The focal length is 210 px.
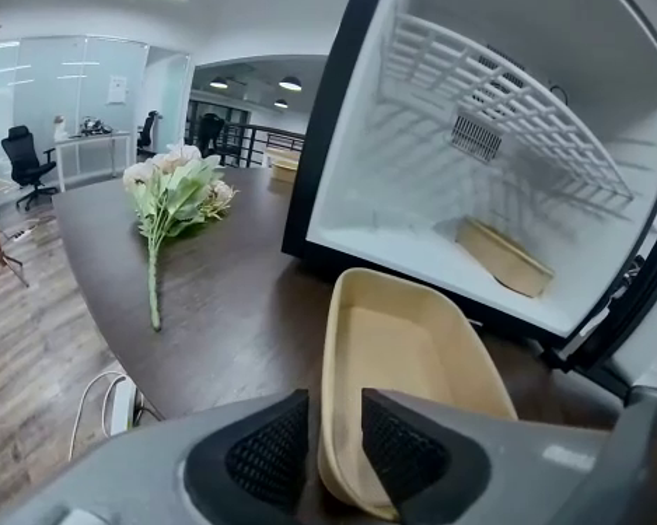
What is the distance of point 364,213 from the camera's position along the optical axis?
0.29 metres

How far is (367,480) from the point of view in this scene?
0.294 feet

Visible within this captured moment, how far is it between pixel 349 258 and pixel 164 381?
0.17m

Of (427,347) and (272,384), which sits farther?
(427,347)

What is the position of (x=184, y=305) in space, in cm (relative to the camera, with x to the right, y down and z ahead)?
(-11.6, 3.2, 14.9)

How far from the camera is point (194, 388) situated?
0.329ft

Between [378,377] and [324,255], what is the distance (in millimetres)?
117

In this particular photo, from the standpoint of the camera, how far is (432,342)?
0.579 ft

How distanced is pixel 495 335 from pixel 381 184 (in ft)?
0.97

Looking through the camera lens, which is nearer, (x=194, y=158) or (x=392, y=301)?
(x=392, y=301)

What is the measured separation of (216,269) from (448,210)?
376 millimetres

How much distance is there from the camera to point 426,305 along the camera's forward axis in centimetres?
18.6

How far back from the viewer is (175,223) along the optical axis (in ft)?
0.73

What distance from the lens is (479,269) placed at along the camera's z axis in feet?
0.82

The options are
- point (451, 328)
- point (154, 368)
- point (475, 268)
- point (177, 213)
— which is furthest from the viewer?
point (475, 268)

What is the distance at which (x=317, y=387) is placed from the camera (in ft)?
0.40

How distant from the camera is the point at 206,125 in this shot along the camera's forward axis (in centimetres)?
295.4

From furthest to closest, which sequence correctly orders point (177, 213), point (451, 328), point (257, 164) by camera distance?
point (257, 164) → point (177, 213) → point (451, 328)

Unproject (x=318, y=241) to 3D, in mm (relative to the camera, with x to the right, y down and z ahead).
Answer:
(-9, -19, 195)

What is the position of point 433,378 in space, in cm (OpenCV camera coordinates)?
(8.5, 9.4, 14.4)

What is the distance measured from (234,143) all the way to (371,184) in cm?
425.2

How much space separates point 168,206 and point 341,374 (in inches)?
9.83
